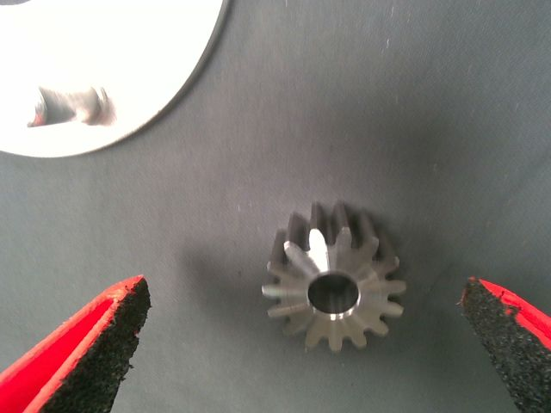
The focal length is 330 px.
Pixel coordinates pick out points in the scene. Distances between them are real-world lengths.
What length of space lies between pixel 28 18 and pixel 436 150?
0.418ft

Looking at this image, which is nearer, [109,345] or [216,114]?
[109,345]

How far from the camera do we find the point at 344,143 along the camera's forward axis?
10.6 centimetres

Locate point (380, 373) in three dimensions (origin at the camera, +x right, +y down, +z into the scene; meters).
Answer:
(0.041, 0.065, 0.133)

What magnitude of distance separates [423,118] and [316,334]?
7.4cm

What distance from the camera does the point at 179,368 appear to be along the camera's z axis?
14.3 centimetres

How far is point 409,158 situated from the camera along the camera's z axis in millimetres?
105

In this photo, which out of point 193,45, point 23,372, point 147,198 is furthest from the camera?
point 147,198

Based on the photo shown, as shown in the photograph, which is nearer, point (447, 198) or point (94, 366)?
point (94, 366)

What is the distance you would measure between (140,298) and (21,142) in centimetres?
6.9

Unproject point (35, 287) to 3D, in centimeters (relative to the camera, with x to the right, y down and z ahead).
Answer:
(-10.0, 3.1, 13.5)

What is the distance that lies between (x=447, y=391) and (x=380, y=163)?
0.098 m

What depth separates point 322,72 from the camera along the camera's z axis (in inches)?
3.92

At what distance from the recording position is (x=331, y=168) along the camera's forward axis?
109mm

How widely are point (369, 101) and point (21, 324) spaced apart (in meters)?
0.167

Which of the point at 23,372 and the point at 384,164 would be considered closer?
the point at 23,372

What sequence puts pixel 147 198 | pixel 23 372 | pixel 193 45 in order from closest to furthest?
pixel 23 372
pixel 193 45
pixel 147 198

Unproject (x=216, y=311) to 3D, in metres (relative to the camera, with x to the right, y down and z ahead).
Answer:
(-0.024, 0.039, 0.131)

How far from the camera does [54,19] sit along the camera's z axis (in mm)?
95

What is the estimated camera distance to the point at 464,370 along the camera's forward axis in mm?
129

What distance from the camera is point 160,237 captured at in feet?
0.404

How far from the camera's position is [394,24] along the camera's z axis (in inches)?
3.68

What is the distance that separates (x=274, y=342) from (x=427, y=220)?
0.247 feet
